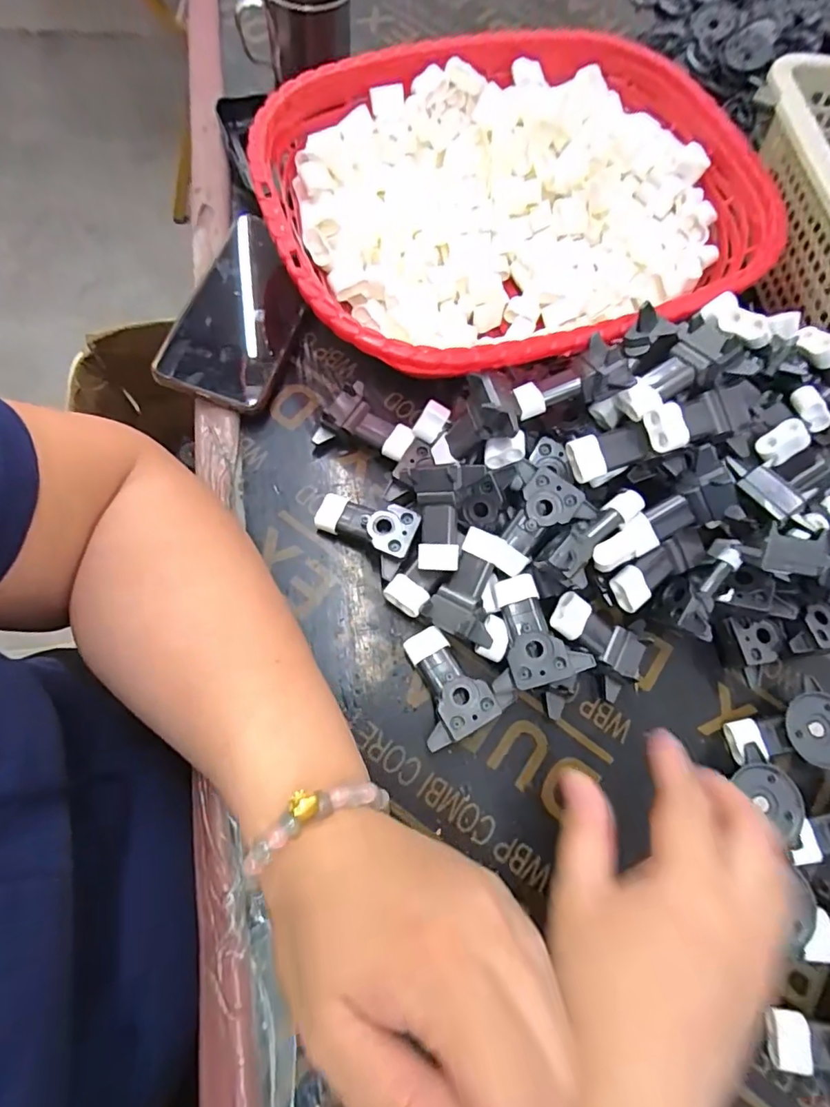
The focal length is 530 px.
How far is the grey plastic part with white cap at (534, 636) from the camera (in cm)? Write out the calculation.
Edges: (496, 583), (570, 682)
Actual span ~ 7.3 cm
Apparent span = sqrt((570 - 496)**2 + (682 - 583)**2) = 124 px
Distance = focal length * actual span / apparent span = 530 * 7.3 / 124 = 31.2 cm
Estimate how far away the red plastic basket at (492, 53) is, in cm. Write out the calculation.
Edges: (277, 251), (749, 143)
Actual span ~ 36.1 cm
Apparent span = sqrt((749 - 277)**2 + (251 - 143)**2) = 484 px
Distance = focal length * actual span / apparent span = 530 * 36.1 / 484 = 39.5 cm
